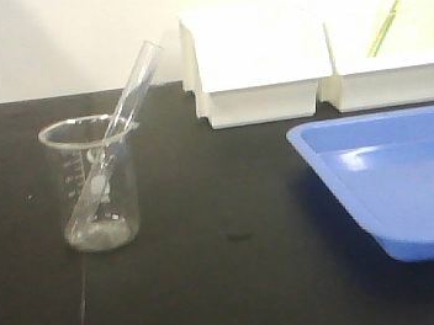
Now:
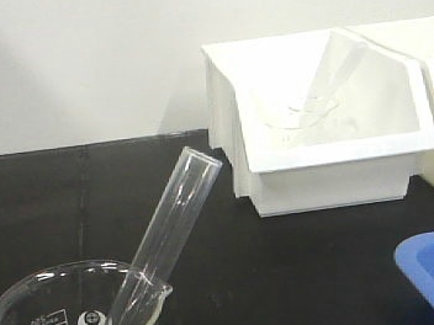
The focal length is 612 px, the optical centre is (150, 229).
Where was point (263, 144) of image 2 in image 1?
[212, 73]
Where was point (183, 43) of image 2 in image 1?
[165, 13]
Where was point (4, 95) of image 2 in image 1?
[28, 53]
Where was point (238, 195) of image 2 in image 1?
[199, 115]
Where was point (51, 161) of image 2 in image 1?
[64, 103]
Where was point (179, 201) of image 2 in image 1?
[141, 72]
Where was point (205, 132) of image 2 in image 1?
[180, 82]
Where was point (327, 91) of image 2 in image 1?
[270, 46]
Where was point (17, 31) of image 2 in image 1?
[39, 3]
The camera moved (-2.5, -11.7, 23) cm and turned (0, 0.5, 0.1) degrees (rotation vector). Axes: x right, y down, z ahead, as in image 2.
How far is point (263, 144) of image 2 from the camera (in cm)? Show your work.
Match in image 1: (212, 73)
Lens distortion: small
Without the rotation = (212, 73) rotated by (0, -0.5, -0.1) degrees = (206, 73)
Parallax in y = 73 - 144 = -71 px
Pixels from centre = 73 - 229 = -156 px
Depth = (focal length × move down - pixels from centre × move ahead) / parallax = (612 × (-11.7) - (-156) × 23) / (-71) = (-7160.4 - (-3588)) / (-71) = -3572.4 / (-71) = 50.3 cm
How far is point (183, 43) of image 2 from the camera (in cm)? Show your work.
Match in image 1: (165, 13)
Lens distortion: small
Without the rotation = (165, 13) rotated by (0, -0.5, -0.1) degrees = (159, 13)
Parallax in y = 13 - 43 = -30 px
Pixels from centre = 13 - 229 = -216 px
Depth = (focal length × move down - pixels from centre × move ahead) / parallax = (612 × (-11.7) - (-216) × 23) / (-30) = (-7160.4 - (-4968)) / (-30) = -2192.4 / (-30) = 73.1 cm
